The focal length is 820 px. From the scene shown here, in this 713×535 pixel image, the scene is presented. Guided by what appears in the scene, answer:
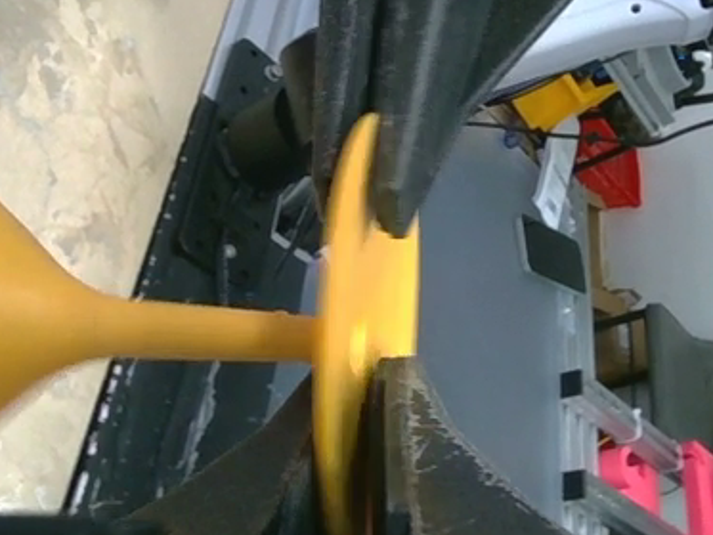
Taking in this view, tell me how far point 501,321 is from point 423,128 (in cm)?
71.4

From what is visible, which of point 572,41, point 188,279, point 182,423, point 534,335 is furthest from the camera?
point 534,335

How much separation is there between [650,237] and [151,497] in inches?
122.82

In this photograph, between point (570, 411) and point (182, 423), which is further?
point (570, 411)

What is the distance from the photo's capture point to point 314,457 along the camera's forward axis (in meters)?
0.109

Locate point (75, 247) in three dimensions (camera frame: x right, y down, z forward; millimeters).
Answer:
(-160, -12, 484)

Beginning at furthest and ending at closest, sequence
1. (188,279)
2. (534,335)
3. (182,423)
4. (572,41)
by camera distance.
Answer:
(534,335) → (188,279) → (182,423) → (572,41)

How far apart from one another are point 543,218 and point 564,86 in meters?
0.156

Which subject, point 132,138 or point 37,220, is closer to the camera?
point 37,220

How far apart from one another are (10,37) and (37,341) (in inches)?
16.28

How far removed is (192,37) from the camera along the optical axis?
1.999 ft

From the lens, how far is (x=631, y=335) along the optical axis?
2408mm

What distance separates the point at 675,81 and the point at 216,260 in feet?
3.566

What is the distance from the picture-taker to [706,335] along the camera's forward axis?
2.683 metres

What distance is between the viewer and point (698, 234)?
9.414ft

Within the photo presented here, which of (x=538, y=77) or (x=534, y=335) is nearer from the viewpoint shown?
(x=538, y=77)

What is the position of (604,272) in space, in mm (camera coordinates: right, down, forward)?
(944, 17, 3056)

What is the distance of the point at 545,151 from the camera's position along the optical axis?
3.197 feet

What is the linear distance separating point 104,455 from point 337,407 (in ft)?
1.239

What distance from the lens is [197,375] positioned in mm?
521

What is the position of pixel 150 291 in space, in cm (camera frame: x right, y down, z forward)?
(-12.5, 1.4, 51.4)

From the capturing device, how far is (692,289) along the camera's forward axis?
2.789 metres

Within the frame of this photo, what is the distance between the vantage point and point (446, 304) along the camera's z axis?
0.752 meters
